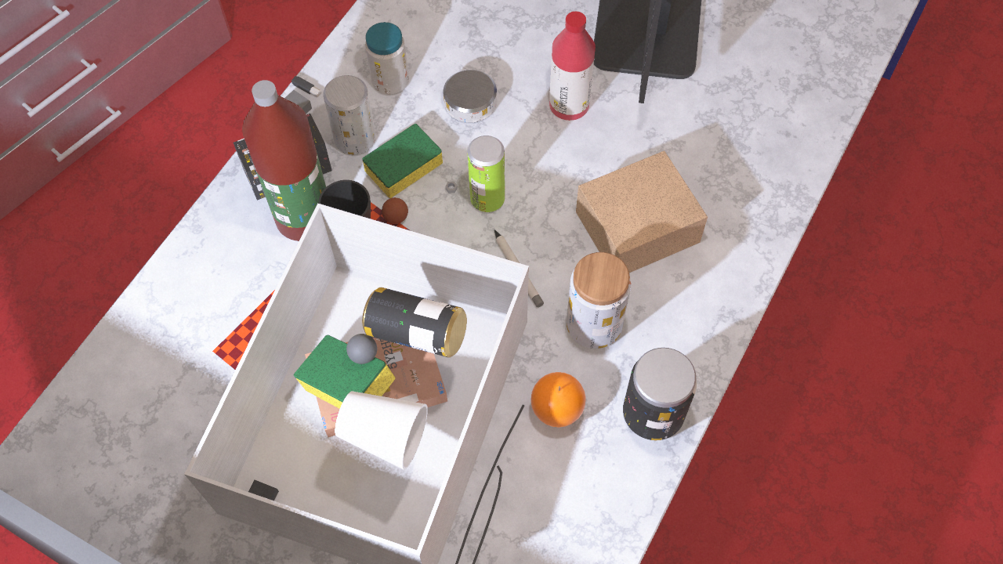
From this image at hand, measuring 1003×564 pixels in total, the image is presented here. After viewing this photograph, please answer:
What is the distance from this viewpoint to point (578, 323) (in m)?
1.525

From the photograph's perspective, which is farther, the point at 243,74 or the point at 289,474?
the point at 243,74

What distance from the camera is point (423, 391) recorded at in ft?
4.974

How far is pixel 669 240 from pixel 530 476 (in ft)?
1.300

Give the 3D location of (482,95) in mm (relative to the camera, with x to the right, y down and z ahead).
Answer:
(-30, -293, 1746)

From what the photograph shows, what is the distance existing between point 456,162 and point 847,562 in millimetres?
1050

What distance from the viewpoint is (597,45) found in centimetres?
182.3

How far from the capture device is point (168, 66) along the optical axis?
251.4cm

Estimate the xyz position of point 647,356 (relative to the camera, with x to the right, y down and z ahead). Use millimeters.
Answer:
(188, 96, 1430)

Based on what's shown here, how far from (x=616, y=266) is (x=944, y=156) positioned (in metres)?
1.323

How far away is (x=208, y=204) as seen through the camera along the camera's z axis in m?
1.698

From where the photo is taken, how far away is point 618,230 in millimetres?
1583

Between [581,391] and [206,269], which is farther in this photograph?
[206,269]

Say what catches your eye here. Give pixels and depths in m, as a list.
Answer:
- bottle (572, 69): 1.652 m
- can (414, 322): 1.398 m

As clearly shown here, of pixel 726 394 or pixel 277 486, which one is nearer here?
pixel 277 486

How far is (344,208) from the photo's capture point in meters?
1.633

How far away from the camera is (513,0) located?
188.3 cm

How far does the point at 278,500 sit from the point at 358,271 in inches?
13.96
